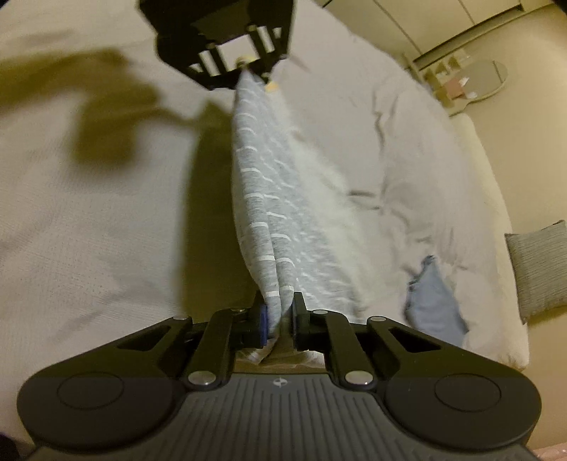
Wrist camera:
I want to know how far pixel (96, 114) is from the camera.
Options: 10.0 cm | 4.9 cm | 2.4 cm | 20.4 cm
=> 20.4 cm
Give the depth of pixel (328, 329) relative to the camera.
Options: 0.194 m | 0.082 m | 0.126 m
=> 0.082 m
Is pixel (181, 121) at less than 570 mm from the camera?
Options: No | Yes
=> Yes
